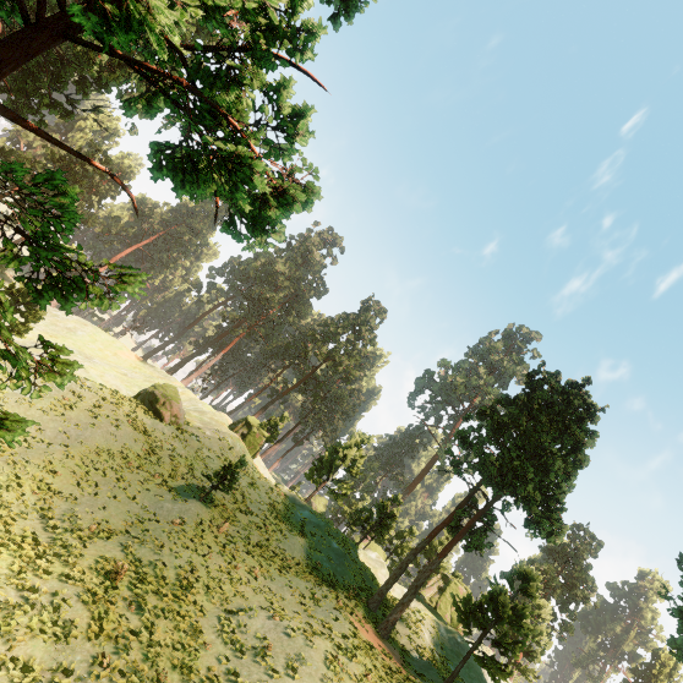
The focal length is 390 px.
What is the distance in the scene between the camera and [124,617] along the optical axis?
13582 millimetres

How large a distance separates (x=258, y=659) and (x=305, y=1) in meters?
19.4

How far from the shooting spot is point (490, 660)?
21990mm

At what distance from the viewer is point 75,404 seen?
25921 mm

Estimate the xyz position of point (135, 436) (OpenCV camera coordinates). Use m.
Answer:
(-14.24, 6.64, 27.41)

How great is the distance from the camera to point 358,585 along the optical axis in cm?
2919

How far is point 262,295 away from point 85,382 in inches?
1540

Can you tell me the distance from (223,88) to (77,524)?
1977 centimetres

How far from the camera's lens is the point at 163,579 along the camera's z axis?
17.0 metres

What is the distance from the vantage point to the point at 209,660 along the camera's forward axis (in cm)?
1383

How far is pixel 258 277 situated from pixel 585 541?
66.8 metres

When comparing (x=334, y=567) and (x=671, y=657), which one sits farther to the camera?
(x=671, y=657)

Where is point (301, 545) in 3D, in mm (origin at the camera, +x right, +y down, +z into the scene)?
(-2847, 14842, 27932)

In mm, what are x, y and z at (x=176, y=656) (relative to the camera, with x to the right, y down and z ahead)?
(-5610, 10801, 13150)

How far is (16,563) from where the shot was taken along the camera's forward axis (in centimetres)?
1352

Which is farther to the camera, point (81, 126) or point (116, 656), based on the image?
point (81, 126)

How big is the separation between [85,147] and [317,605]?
304 feet

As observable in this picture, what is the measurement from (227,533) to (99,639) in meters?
11.5

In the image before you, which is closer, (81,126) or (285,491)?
(285,491)

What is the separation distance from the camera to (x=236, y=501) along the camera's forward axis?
28.6 m

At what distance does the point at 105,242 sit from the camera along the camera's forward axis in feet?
225

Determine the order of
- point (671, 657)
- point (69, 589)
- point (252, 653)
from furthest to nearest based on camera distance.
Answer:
1. point (671, 657)
2. point (252, 653)
3. point (69, 589)

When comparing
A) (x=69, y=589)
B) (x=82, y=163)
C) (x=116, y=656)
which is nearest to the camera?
(x=116, y=656)
